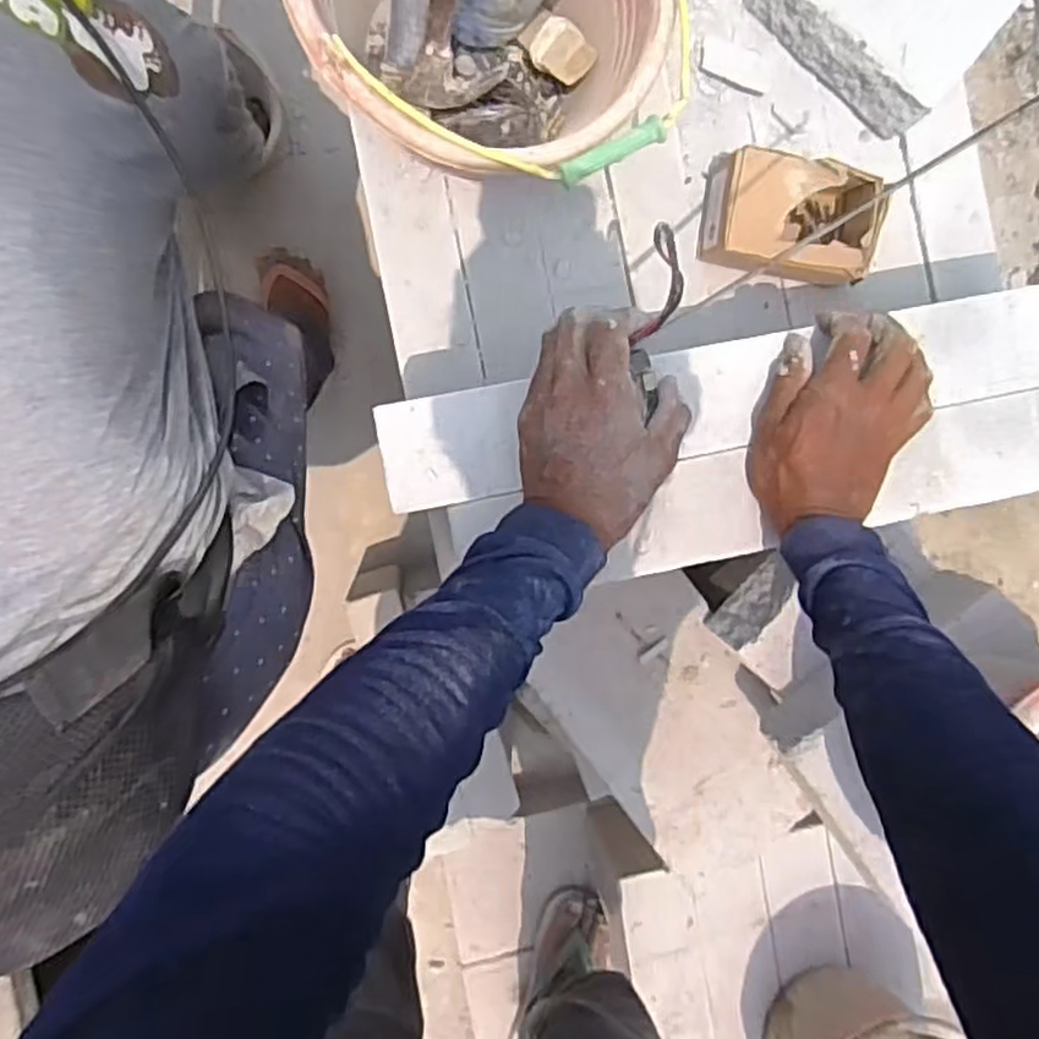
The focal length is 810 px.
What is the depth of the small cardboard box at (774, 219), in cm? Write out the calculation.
Endpoints: (703, 200), (881, 229)
Physical size ≈ 16.5 cm
Size in the image = sqrt((881 - 703)^2 + (229 - 200)^2) = 180 px
Distance from the camera = focal length * physical size / size in the image = 810 * 16.5 / 180 = 74.2 cm
